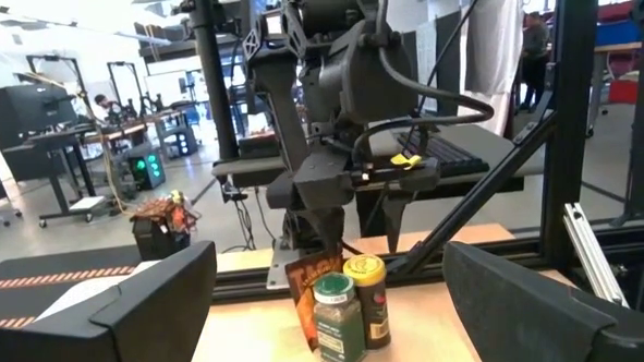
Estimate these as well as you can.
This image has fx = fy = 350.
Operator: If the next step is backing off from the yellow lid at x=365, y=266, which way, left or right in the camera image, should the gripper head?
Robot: Left.
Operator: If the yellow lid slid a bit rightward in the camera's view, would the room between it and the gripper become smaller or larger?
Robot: Larger.
